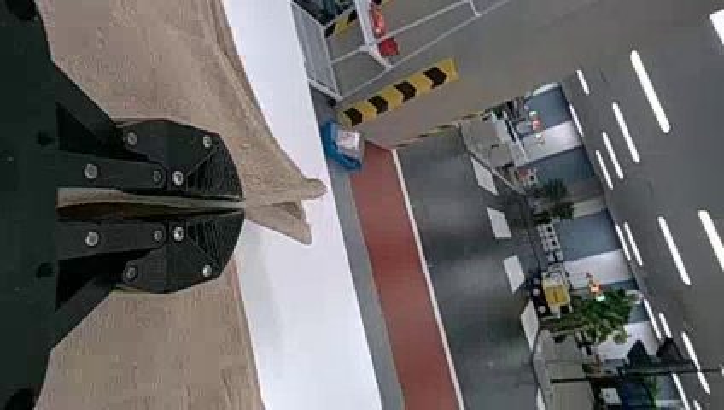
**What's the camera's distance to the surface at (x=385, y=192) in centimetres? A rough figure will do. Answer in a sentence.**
The camera is separated from the surface at (x=385, y=192) by 281 cm.

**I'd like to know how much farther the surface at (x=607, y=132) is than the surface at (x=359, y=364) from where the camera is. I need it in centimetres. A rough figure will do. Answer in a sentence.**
The depth offset of the surface at (x=607, y=132) relative to the surface at (x=359, y=364) is 846 cm.

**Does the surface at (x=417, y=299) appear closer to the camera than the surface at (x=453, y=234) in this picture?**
yep

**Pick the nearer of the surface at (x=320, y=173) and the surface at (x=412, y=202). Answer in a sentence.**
Between the surface at (x=320, y=173) and the surface at (x=412, y=202), the one more in the foreground is the surface at (x=320, y=173).

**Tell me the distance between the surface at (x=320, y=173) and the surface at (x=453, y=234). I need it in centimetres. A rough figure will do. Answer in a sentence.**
Going straight from the surface at (x=320, y=173) to the surface at (x=453, y=234) covers 378 cm.

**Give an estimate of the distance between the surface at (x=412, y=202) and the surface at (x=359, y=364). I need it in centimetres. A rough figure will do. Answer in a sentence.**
From the surface at (x=412, y=202) to the surface at (x=359, y=364) it is 285 cm.

